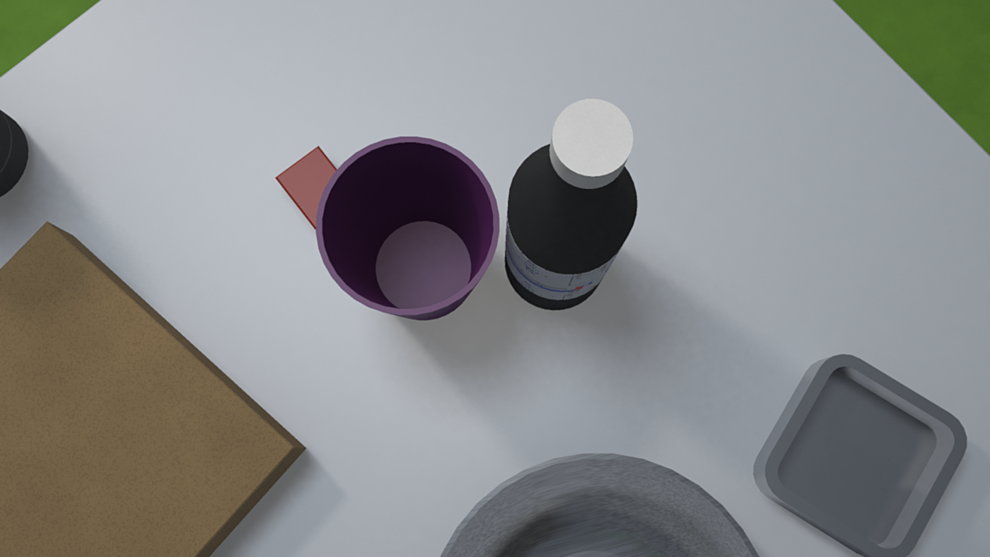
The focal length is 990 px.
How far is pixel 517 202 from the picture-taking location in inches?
17.55

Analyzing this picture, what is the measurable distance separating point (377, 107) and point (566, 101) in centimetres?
11.7

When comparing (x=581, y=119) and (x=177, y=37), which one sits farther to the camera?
(x=177, y=37)

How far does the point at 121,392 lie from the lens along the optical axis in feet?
1.778

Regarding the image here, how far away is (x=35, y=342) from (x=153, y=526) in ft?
0.400

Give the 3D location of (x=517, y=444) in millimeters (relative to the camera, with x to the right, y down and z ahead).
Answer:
(13, 96, 574)

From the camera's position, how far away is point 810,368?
57.6 centimetres

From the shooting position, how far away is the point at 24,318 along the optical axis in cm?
54.9

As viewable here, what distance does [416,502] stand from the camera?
56.8 centimetres

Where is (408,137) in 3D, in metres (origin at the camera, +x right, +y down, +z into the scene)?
(-0.043, -0.070, 0.489)

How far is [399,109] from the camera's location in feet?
2.003

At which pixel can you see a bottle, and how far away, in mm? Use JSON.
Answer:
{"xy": [571, 207], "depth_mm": 409}

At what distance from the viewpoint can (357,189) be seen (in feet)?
1.682

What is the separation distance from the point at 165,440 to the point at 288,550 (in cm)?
9.4

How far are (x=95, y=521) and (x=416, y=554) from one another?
0.174m

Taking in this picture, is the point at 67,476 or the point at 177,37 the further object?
the point at 177,37

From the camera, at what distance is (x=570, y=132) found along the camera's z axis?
36.7 cm
